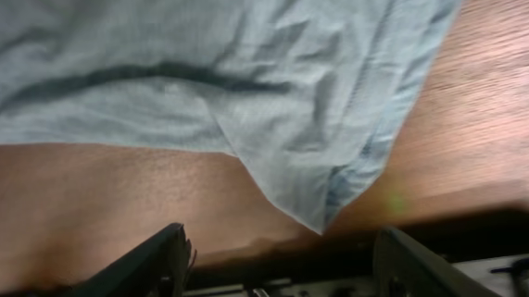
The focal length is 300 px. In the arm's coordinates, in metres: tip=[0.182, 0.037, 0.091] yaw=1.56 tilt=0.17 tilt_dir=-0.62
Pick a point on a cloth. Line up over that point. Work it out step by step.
Cloth: at (256, 61)
Where the gripper would land: (297, 101)
Offset right in the image ≈ -0.024 m
Offset up in the image ≈ 0.022 m
Image right, in the arm's axes = (cos(yaw), sin(yaw)) = (cos(1.56), sin(1.56)) = (0.011, 1.000)
Image up, in the arm's axes = (-sin(yaw), cos(yaw)) = (-1.000, 0.011)
Move = offset right × image right + offset up × image up = -0.024 × (0.011, 1.000) + 0.022 × (-1.000, 0.011) = (-0.022, -0.024) m
Goal = tip + move = (0.182, 0.037) + (-0.022, -0.024) = (0.160, 0.013) m
Distance to move = √((-0.022)² + (-0.024)²) = 0.033 m
Lined up already (within 0.02 m)? 0.033 ≥ 0.02, so no
